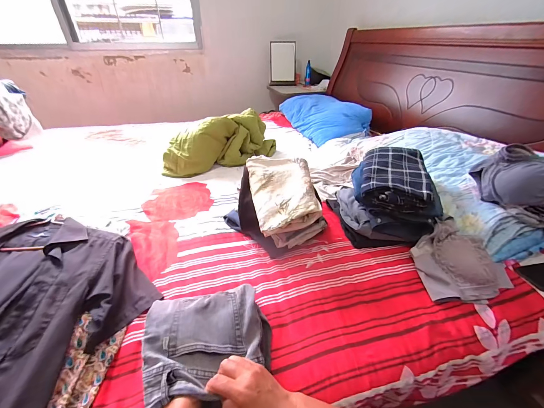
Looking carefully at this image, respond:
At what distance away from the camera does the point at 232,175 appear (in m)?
1.047

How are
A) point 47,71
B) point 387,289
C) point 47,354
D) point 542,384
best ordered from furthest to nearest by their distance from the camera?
1. point 47,71
2. point 542,384
3. point 387,289
4. point 47,354

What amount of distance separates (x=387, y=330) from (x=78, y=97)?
8.227 ft

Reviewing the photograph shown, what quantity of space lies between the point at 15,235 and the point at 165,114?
1.807 m

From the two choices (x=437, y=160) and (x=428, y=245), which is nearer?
(x=428, y=245)

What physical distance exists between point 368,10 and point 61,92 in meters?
2.262

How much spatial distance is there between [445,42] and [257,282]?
1431mm

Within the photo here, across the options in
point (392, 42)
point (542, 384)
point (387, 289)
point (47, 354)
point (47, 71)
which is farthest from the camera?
point (47, 71)

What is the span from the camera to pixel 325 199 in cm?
89.5

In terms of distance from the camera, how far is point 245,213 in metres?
0.676

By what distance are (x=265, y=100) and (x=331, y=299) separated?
81.72 inches

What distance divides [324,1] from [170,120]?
5.172 feet

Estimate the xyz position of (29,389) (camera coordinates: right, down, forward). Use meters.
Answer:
(-0.394, 0.302, 0.401)

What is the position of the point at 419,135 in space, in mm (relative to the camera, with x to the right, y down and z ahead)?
(635, -294, 1065)

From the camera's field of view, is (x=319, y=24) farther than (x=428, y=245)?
Yes

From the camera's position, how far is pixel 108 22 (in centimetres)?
195.4

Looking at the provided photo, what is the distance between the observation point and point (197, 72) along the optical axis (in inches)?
83.22

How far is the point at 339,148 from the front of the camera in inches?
47.84

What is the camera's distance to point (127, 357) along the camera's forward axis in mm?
491

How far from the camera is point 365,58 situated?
1.678 meters

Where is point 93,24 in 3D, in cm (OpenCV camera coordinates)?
(-138.4, -139.4, 191.8)

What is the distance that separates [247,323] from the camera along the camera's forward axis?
481 millimetres

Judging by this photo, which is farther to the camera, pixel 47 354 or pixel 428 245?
pixel 428 245
